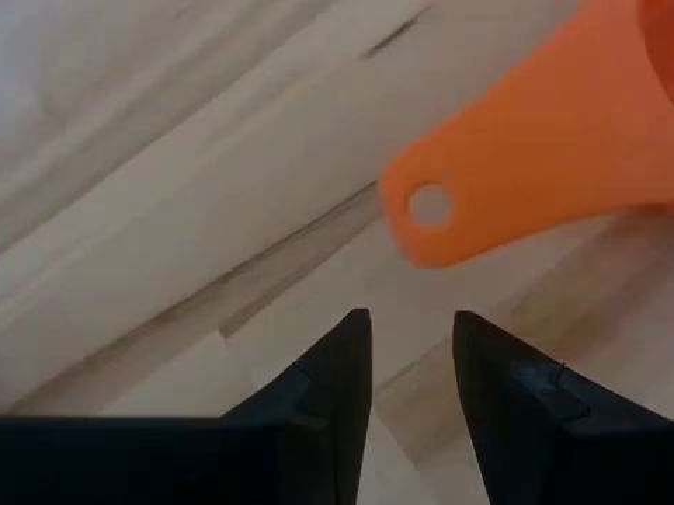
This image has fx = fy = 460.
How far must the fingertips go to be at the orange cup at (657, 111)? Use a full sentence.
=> The gap from the gripper tips to the orange cup at (657, 111) is around 69 millimetres.
